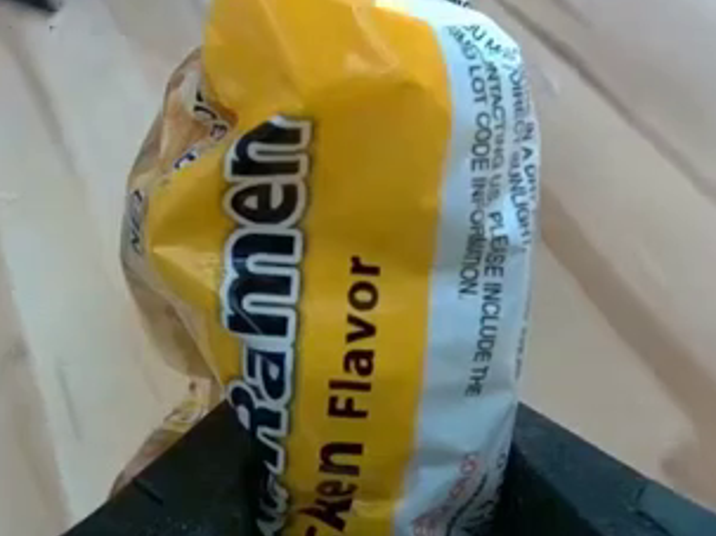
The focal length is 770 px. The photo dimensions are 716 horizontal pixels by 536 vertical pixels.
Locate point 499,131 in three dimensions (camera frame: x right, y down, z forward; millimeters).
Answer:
(14, -14, 79)

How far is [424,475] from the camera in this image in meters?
0.082

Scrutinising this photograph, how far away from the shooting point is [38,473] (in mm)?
267

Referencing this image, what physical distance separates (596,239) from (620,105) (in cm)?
4.8

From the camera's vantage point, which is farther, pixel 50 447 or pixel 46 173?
pixel 46 173

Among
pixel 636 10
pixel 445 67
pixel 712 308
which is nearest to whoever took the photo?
pixel 445 67

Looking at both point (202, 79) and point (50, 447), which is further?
point (50, 447)

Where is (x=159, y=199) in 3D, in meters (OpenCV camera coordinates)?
(-0.023, -0.008, 0.087)

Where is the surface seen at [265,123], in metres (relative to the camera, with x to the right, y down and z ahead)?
(-0.010, -0.015, 0.079)

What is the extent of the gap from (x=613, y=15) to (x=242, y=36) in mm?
214

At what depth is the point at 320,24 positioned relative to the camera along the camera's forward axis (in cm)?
7.7

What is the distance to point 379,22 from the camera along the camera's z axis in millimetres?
77

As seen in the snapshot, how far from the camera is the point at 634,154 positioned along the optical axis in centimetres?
23.8

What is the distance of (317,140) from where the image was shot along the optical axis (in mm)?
77

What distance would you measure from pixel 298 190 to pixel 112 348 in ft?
0.733

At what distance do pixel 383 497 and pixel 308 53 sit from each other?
0.154 feet

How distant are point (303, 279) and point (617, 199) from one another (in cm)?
17.6

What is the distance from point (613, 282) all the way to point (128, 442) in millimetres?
165

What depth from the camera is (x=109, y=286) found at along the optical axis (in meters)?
0.296

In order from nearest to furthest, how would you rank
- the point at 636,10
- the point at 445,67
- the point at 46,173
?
the point at 445,67, the point at 636,10, the point at 46,173

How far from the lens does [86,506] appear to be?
0.831ft

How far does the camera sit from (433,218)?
0.254ft

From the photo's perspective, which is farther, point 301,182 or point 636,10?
point 636,10
